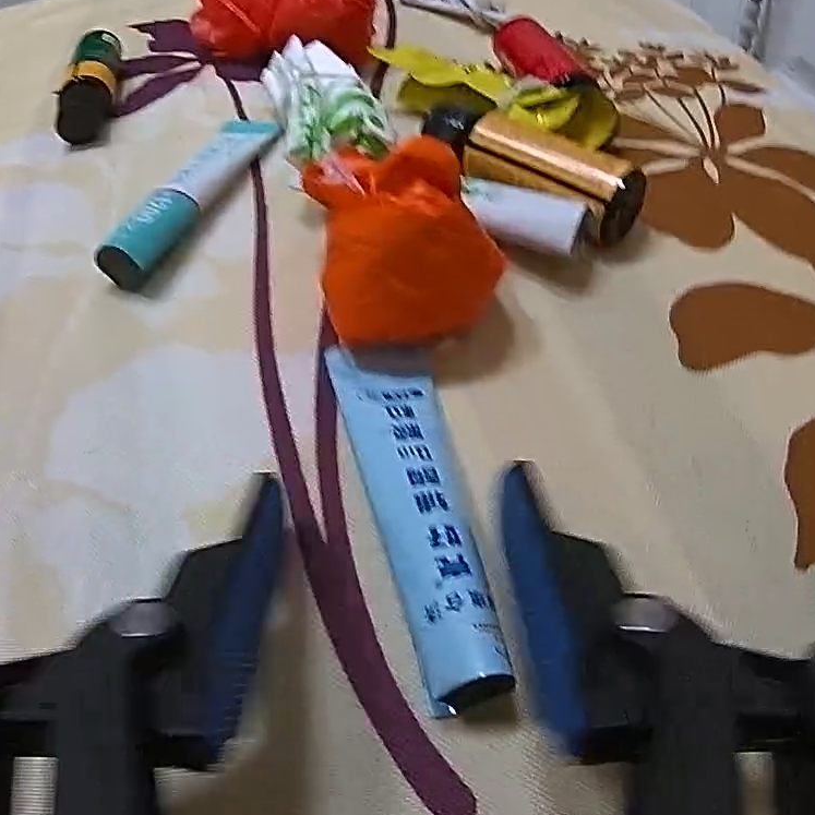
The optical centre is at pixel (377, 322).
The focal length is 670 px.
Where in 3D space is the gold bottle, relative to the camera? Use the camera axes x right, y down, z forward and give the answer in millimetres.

(47, -43, 180)

